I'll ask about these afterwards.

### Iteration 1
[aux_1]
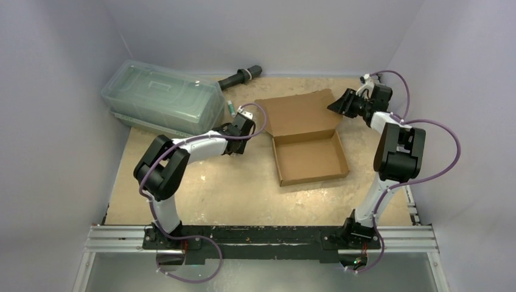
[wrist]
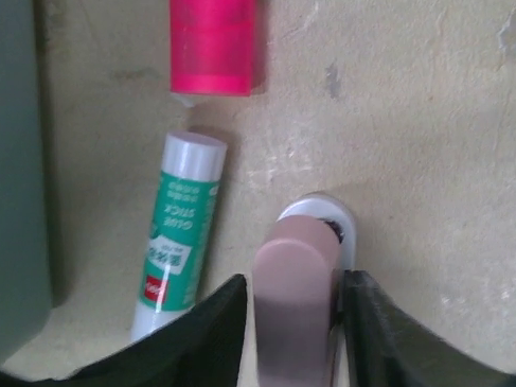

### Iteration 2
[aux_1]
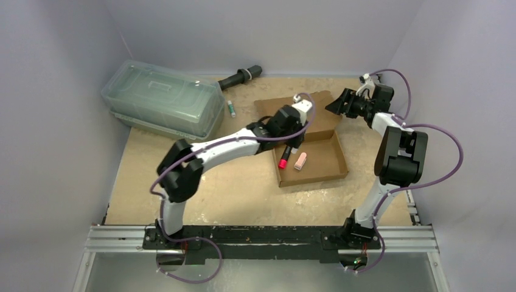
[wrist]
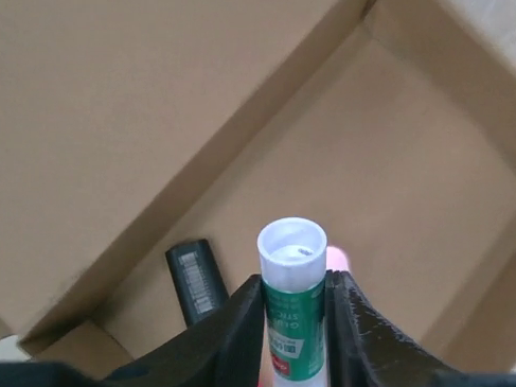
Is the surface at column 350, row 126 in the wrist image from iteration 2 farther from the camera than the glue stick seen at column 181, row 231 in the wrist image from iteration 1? yes
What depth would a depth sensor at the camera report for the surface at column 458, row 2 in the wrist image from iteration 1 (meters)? roughly 0.131 metres
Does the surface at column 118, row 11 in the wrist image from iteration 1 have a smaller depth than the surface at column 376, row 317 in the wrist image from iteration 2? no
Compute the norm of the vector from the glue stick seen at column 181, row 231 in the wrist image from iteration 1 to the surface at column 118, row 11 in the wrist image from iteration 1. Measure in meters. roughly 0.080 metres
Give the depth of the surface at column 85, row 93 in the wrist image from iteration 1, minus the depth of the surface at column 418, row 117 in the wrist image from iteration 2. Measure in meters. -0.112 metres
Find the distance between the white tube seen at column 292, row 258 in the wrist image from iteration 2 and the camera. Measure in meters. roughly 0.127 metres
